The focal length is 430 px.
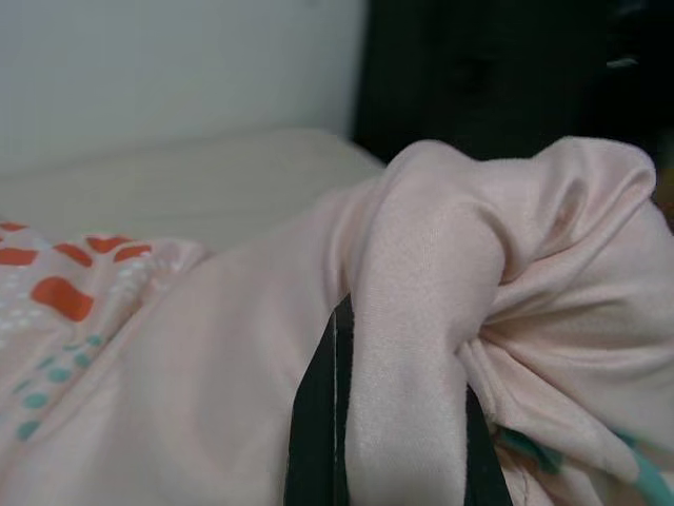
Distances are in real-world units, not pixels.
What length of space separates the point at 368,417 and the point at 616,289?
68 mm

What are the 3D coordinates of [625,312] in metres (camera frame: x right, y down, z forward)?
(0.066, 0.015, 0.097)

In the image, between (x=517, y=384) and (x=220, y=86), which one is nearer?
(x=517, y=384)

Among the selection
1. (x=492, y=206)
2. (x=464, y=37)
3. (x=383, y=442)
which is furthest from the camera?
(x=464, y=37)

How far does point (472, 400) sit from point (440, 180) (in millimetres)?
50

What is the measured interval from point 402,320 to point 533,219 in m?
0.043

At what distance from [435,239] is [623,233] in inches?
2.02

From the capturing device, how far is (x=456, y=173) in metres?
0.103

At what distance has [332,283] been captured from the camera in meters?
0.119

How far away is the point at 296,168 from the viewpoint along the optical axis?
33.10 inches

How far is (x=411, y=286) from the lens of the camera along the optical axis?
75 millimetres

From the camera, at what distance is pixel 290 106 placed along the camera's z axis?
0.949 m

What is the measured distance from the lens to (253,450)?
0.105 metres

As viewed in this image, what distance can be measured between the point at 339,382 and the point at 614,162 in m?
0.089

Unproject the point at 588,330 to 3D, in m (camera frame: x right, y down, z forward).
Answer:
(0.059, 0.020, 0.101)

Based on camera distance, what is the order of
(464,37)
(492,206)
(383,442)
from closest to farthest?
(383,442) < (492,206) < (464,37)

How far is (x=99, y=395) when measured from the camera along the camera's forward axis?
15.3 cm

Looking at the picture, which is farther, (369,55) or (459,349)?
(369,55)

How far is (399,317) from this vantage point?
72mm

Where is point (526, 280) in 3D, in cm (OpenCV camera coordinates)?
(4.1, 0.7, 9.3)

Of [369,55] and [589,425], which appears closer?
[589,425]

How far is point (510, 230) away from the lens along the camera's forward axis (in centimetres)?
8.9

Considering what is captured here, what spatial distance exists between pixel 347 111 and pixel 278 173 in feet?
0.841
